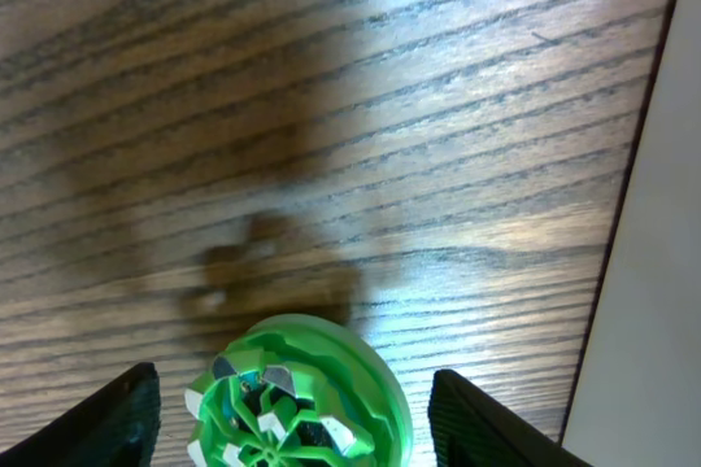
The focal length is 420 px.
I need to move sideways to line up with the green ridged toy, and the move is 0.1 cm to the right.
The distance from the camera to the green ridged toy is 8.9 cm.
